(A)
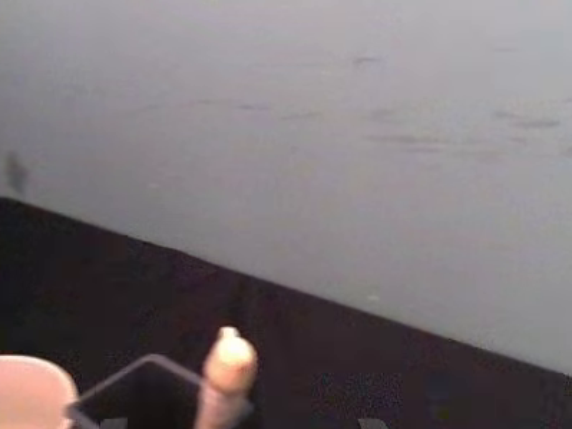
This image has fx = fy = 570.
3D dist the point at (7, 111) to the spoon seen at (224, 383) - 0.751m
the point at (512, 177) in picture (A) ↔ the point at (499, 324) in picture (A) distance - 0.121m
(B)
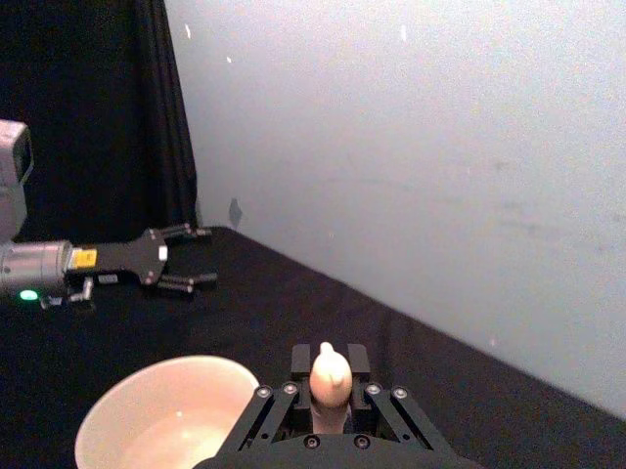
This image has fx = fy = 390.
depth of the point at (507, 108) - 0.376m
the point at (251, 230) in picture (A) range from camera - 0.588m
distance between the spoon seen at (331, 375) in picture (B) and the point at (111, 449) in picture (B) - 0.244m
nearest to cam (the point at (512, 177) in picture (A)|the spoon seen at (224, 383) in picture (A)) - The spoon seen at (224, 383) in picture (A)
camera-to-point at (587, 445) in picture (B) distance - 0.324m
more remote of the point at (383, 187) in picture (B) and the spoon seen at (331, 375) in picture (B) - The point at (383, 187) in picture (B)
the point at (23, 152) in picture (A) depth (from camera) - 0.825m
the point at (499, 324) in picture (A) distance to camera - 0.460m
